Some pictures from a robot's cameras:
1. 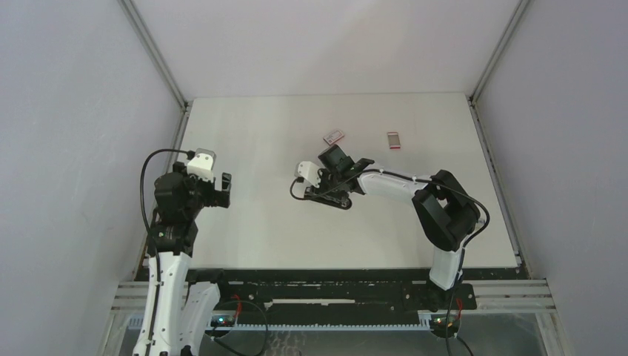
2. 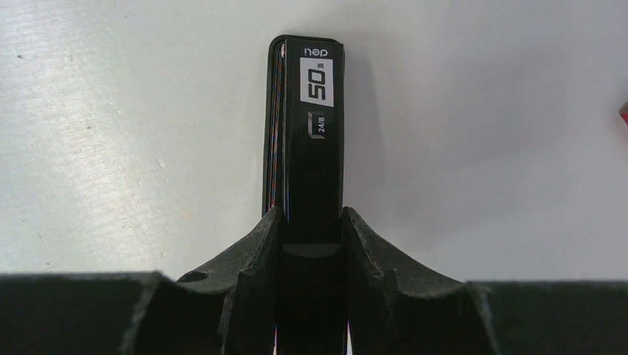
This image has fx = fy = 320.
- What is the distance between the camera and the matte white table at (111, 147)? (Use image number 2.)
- 6.1 inches
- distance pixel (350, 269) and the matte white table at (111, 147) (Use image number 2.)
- 5.3 inches
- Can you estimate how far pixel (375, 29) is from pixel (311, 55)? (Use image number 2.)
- 2.2 inches
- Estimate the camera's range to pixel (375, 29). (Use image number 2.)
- 6.4 inches
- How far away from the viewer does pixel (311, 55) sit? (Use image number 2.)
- 5.0 inches
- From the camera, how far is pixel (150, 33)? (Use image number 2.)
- 5.7 inches
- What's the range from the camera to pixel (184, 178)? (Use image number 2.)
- 6.6 inches
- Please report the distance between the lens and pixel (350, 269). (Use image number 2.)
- 3.8 inches
